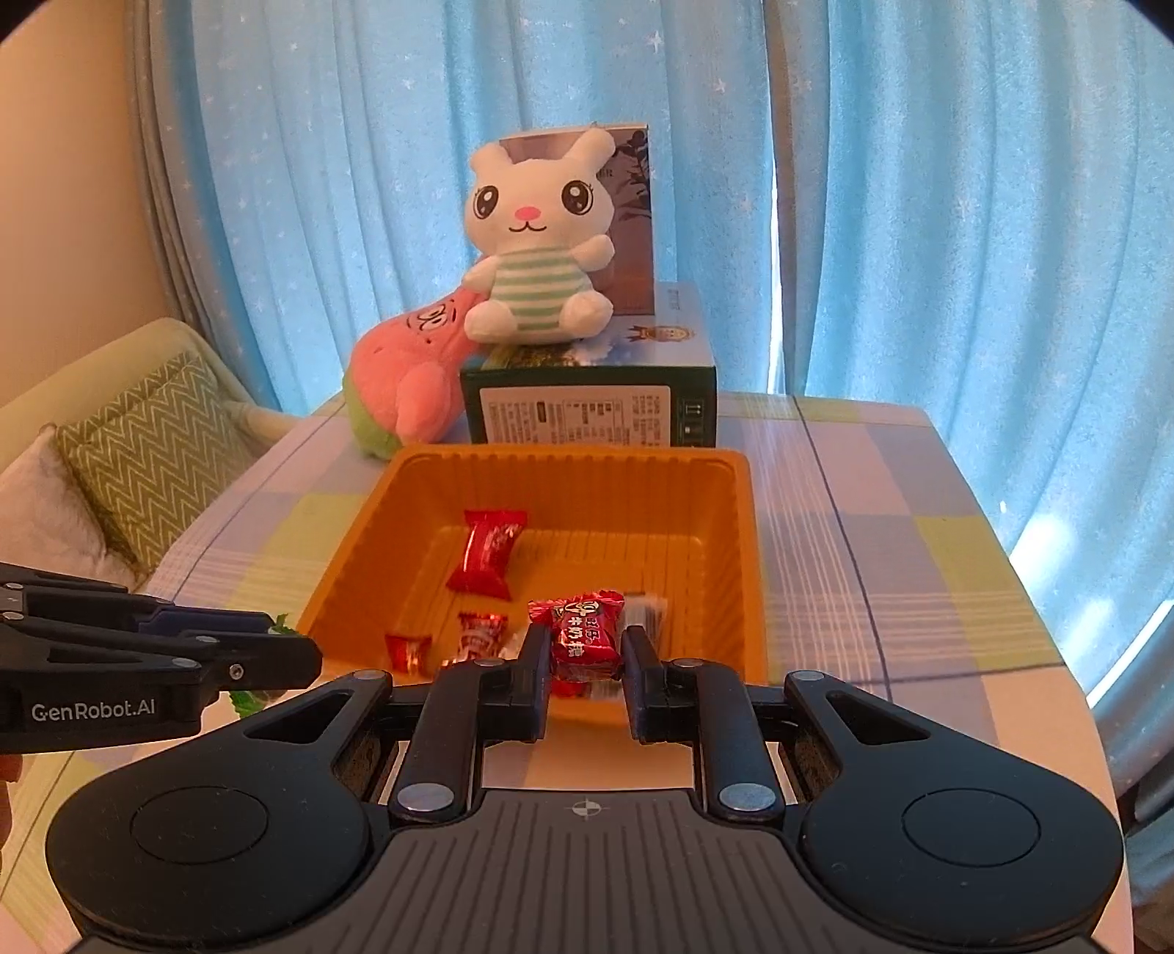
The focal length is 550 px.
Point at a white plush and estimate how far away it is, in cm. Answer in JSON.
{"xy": [540, 216], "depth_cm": 37.6}
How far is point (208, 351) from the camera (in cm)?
111.4
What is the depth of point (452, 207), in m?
0.725
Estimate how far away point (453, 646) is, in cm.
35.7
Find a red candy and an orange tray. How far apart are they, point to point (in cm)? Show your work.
Red candy: at (495, 531), depth ≈ 38.9 cm
Orange tray: at (617, 518), depth ≈ 42.1 cm
Difference across the image ≈ 8.9 cm
Depth difference = 42.1 − 38.9 = 3.2 cm
Distance = √(difference across the image² + depth difference²) = √(8.9² + 3.2²) = 9.5 cm
